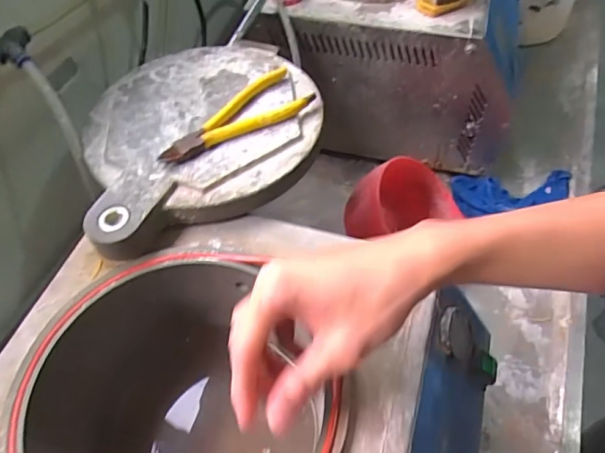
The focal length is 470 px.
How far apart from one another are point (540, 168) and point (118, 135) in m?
0.61

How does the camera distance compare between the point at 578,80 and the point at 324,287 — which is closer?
the point at 324,287

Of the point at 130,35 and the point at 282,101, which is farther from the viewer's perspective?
the point at 130,35

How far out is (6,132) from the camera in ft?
1.55

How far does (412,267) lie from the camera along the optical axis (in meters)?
0.26

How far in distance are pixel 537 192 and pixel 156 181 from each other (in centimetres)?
54.1

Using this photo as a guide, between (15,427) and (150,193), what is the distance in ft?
0.61

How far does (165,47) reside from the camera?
2.111 ft

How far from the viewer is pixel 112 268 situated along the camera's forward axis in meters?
0.38

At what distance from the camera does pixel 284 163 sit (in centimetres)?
41.1

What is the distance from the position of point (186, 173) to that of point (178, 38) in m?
0.32

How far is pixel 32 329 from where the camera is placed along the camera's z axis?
0.36 meters

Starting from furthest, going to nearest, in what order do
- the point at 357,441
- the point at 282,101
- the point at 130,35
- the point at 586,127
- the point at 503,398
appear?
the point at 586,127 → the point at 130,35 → the point at 503,398 → the point at 282,101 → the point at 357,441

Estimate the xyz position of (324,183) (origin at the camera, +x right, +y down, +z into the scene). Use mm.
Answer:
(33, -63, 698)

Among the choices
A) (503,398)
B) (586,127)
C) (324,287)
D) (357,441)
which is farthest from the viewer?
(586,127)

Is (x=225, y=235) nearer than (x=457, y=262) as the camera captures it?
No

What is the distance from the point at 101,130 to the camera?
0.44 meters

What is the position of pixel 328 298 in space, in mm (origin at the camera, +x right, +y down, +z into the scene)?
(14, 39, 255)

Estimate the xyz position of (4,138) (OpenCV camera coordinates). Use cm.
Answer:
(-29.8, -8.8, 47.5)

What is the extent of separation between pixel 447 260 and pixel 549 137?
0.61m

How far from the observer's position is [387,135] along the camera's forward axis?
0.78 meters

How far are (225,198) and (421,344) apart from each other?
0.19 m

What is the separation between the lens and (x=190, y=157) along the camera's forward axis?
1.325 feet
